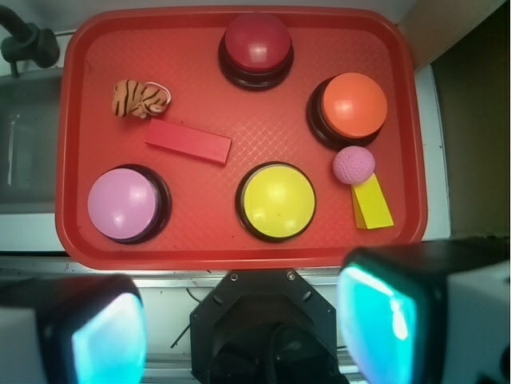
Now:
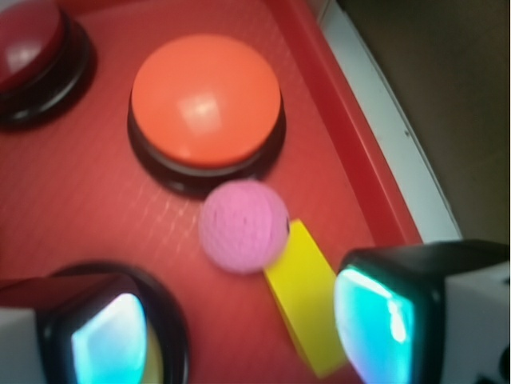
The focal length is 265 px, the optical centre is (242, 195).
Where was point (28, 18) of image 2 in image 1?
[276, 35]
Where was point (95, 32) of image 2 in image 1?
[295, 44]
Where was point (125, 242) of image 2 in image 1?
[295, 158]
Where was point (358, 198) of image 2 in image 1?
[404, 170]
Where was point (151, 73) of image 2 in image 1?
[333, 87]
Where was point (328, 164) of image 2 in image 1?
[395, 150]
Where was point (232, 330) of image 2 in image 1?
[331, 209]
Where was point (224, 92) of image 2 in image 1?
[363, 105]
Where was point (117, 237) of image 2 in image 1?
[292, 155]
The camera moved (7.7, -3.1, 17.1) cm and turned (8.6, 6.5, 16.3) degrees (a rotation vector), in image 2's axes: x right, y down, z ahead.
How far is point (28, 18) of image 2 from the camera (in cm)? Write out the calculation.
Same point in image 1: (276, 35)
Lens distortion: too large to triangulate
Depth by eye: about 12.5 cm
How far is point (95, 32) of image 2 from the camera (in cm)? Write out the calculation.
Same point in image 1: (295, 44)
Lens distortion: too large to triangulate
Depth by eye: about 16.2 cm
